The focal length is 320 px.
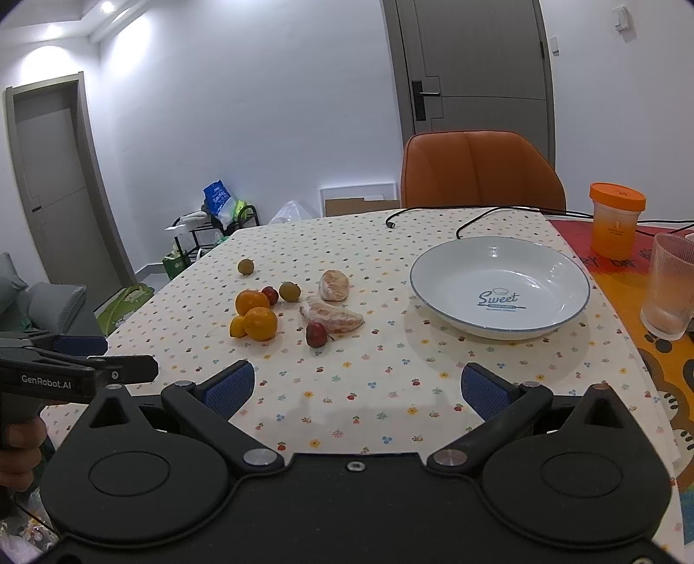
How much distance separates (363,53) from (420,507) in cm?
194.2

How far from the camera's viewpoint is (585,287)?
0.287 m

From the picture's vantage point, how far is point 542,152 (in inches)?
59.49

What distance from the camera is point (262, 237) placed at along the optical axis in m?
0.676

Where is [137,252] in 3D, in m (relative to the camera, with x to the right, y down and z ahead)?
(-2.001, -0.322, 2.464)

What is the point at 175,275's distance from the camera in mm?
2187

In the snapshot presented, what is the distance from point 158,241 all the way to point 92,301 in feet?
2.706

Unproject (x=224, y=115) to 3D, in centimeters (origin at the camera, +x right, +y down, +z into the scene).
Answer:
(-86.1, -112.1, 177.2)

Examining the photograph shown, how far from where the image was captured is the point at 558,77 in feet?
3.916

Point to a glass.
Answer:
(666,291)

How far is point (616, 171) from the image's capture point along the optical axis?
0.899 m

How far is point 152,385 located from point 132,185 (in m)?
2.676

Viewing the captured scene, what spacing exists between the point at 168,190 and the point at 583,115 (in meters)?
2.705

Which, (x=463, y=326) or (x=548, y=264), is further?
(x=548, y=264)

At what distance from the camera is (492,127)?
1521 millimetres

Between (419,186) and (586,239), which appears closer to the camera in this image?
(586,239)

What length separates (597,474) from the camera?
0.041 metres

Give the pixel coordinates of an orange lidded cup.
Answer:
(616, 221)

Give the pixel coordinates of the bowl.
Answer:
[499,321]

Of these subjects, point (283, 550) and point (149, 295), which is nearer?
point (283, 550)
